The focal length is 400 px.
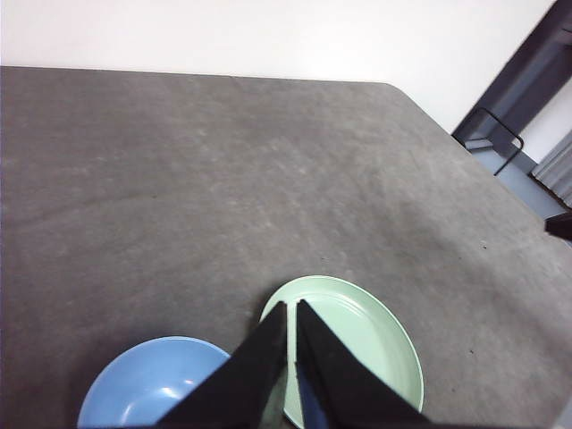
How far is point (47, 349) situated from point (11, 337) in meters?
0.032

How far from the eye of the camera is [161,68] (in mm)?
727

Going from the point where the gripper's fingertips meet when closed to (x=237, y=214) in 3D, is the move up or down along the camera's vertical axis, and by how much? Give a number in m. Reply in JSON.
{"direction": "up", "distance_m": 0.031}

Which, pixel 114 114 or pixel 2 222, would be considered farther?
pixel 114 114

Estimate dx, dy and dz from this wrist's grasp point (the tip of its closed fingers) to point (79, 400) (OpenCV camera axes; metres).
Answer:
(-0.181, 0.128, 0.221)

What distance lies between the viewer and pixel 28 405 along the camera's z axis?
32.6 centimetres

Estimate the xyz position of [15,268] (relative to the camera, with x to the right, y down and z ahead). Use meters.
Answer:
(-0.268, 0.052, 0.395)

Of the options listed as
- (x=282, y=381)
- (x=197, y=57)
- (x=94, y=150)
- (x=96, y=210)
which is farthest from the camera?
(x=197, y=57)

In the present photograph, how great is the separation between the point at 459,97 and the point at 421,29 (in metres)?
0.508

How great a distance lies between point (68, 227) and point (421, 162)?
2.332 feet

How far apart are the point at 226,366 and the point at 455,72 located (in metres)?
1.456

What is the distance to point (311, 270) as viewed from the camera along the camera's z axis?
54.8 cm

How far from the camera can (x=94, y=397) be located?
1.009ft

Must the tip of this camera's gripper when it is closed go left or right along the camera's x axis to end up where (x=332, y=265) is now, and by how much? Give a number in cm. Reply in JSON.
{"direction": "right", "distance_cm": 5.5}

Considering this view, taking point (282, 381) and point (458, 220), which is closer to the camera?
point (282, 381)

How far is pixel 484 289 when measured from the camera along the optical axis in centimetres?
66.9

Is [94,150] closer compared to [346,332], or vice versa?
[346,332]

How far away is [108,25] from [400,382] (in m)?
0.645

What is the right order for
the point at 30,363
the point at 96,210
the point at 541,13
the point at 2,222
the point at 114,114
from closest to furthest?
the point at 30,363, the point at 2,222, the point at 96,210, the point at 114,114, the point at 541,13

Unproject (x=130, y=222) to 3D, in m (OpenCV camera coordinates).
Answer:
(-0.193, 0.009, 0.485)

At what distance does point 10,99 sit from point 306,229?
1.436ft

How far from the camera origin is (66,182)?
0.487 meters

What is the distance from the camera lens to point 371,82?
1.115 metres

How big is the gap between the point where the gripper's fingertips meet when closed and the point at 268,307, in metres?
0.348

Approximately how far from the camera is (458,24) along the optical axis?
3.750 feet

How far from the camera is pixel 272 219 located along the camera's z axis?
23.06 inches

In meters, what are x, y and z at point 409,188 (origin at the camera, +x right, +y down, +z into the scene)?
(0.231, -0.053, 0.803)
